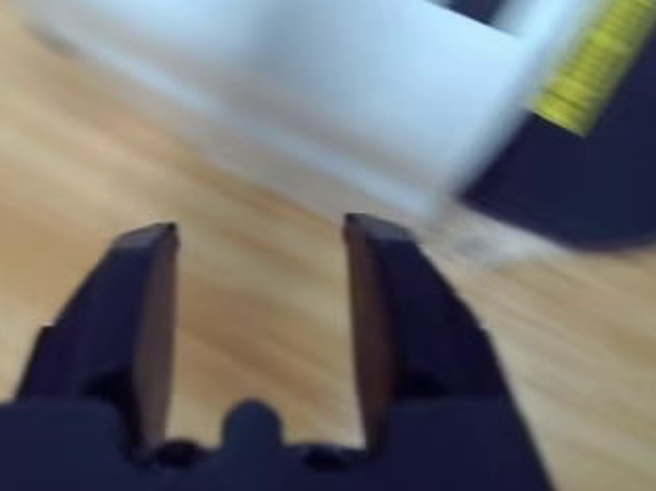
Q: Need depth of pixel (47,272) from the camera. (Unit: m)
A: 0.363
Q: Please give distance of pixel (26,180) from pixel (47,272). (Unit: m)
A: 0.060
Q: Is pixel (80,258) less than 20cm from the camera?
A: no
